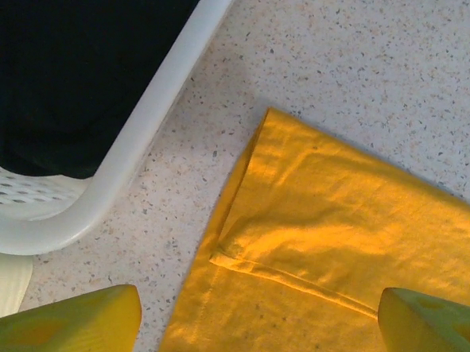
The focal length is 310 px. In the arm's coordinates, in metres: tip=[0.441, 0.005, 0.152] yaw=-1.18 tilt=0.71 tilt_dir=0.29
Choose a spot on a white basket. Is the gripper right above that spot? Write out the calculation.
White basket: pixel (29, 212)
Spot straight below the gripper: (242, 281)
Gap right in the image ≈ -0.104 m
Gap up in the image ≈ 0.033 m
Image right, in the arm's axes = (cos(yaw), sin(yaw)) = (cos(-1.18), sin(-1.18)) = (0.381, -0.925)
Image up, in the arm's axes = (-sin(yaw), cos(yaw)) = (0.925, 0.381)
Move = gap right × image right + gap up × image up = -0.104 × (0.381, -0.925) + 0.033 × (0.925, 0.381) = (-0.009, 0.109) m
Goal = tip + move = (0.441, 0.005) + (-0.009, 0.109) = (0.432, 0.114) m
Distance to move = √((-0.009)² + 0.109²) = 0.109 m
Lined up (within 0.02 m)? 0.109 ≥ 0.02, so no
